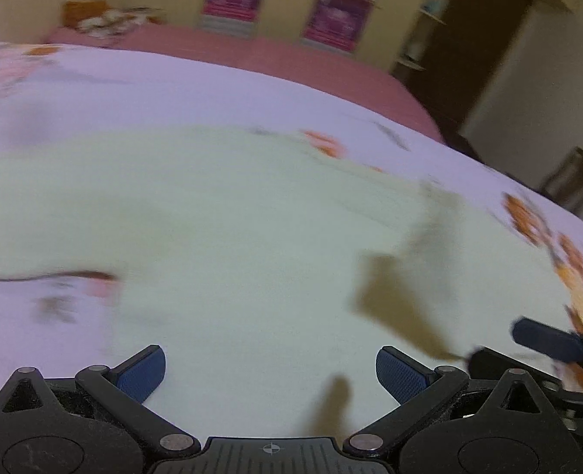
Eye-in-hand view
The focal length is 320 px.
1. If you measured from the camera, would the spot at 361,302 or the spot at 42,400 be closer?
The spot at 42,400, I think.
2. Tell me if the spot at 286,183 is farther away than the spot at 102,245. Yes or no?
yes
3. between the spot at 498,221 and the spot at 355,356 which is further from camera
My answer is the spot at 498,221.
4. How far away does the spot at 315,423 sit from the point where this was shot?
About 0.147 m.
